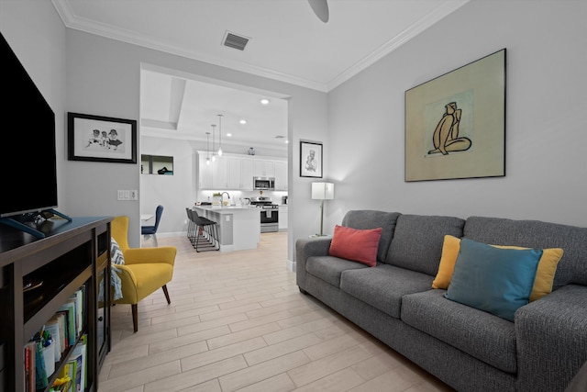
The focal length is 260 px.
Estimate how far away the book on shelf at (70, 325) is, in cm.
124.4
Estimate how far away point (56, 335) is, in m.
1.103
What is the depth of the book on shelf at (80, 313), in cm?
136.3
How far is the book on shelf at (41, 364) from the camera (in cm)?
96.3
